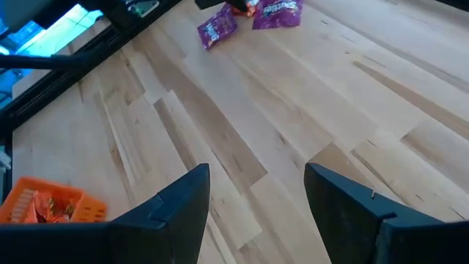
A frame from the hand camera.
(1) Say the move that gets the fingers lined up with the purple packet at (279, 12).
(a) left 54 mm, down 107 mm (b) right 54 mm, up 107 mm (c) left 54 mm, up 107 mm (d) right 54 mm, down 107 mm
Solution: (b) right 54 mm, up 107 mm
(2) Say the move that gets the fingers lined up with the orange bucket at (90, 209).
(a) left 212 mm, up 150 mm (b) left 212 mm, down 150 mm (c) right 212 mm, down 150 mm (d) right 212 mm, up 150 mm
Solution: (b) left 212 mm, down 150 mm
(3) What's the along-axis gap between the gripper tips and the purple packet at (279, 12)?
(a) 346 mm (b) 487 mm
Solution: (a) 346 mm
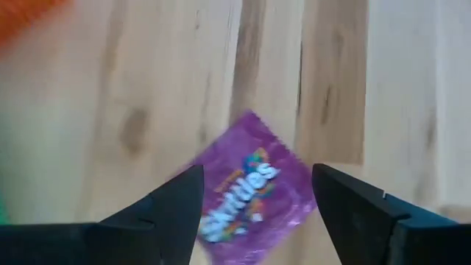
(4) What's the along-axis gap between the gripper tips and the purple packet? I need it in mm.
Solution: 24 mm
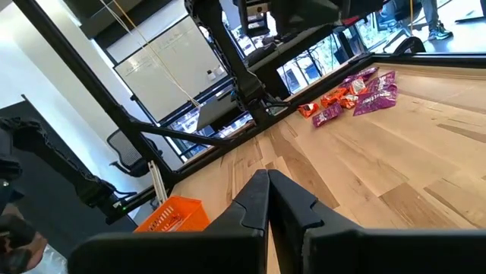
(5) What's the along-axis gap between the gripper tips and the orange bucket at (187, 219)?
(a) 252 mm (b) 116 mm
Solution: (a) 252 mm
